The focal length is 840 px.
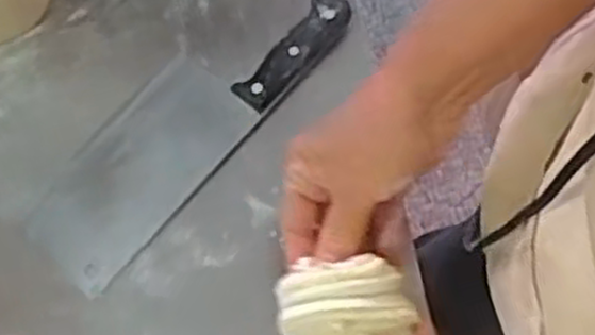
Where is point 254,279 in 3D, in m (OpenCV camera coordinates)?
(-0.029, 0.075, 0.566)

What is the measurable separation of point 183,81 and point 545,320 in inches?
12.45

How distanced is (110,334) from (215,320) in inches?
2.74

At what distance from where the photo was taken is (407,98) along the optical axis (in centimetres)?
45.7

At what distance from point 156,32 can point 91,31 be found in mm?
51

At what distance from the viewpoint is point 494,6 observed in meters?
0.437

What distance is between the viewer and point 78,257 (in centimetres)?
56.0

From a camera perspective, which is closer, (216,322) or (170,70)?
(216,322)

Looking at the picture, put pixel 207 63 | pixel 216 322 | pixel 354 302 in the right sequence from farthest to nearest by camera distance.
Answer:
pixel 207 63 > pixel 216 322 > pixel 354 302

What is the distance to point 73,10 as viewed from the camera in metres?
0.638

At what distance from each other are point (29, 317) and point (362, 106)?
26.3 centimetres

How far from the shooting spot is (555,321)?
0.394 metres

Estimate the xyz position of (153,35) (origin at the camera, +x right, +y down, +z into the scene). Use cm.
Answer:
(-11.0, -10.1, 63.3)

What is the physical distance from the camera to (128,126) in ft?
1.953

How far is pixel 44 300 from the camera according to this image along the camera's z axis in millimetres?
549

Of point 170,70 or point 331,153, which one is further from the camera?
point 170,70

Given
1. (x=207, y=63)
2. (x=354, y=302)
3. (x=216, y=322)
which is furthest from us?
(x=207, y=63)

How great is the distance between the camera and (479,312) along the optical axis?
42.68 inches

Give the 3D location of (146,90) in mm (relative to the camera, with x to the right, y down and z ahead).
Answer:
(-111, -56, 607)

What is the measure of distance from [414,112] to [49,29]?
12.32 inches

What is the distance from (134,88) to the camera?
1.999 ft

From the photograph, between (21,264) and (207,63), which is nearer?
(21,264)

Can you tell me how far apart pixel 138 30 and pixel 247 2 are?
0.087 metres
